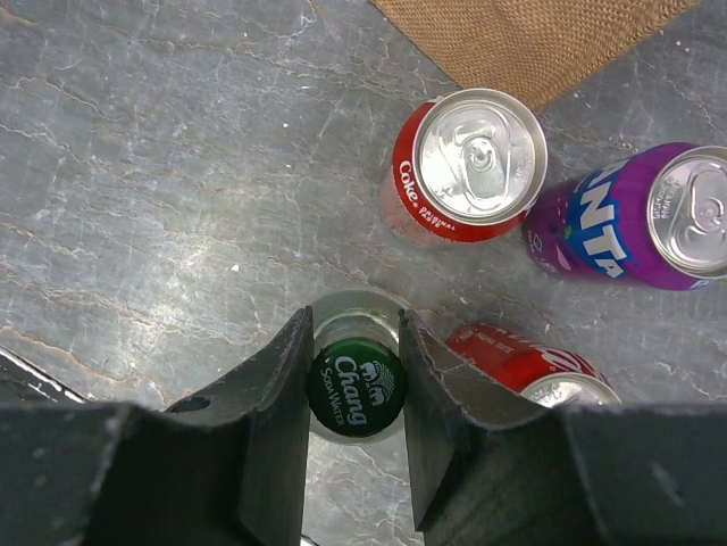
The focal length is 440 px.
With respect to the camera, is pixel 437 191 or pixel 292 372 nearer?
pixel 292 372

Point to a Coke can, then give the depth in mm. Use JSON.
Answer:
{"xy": [471, 171], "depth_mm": 173}

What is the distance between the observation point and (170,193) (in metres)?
0.281

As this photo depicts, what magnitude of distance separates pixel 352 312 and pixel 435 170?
2.77 inches

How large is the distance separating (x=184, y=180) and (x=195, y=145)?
0.024 m

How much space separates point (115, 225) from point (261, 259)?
0.096m

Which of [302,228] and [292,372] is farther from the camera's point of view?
[302,228]

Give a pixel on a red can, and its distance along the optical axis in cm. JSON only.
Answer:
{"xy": [528, 362], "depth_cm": 18.7}

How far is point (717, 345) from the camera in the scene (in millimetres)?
297

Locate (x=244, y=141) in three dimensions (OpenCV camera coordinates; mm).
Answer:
(-76, -85, 282)

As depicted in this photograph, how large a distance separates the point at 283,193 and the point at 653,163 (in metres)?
0.200

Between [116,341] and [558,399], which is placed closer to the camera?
[558,399]

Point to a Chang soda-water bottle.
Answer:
(356, 393)

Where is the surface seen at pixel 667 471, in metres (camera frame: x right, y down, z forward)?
(0.022, 0.014, 0.032)

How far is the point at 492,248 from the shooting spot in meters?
0.290

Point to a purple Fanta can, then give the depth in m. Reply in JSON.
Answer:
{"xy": [631, 222], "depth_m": 0.184}

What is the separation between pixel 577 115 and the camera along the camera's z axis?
0.949 feet

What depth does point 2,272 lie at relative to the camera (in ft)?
0.915

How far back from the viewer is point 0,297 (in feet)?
0.916

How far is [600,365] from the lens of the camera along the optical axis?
295 mm

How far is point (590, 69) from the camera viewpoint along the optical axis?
0.191 m
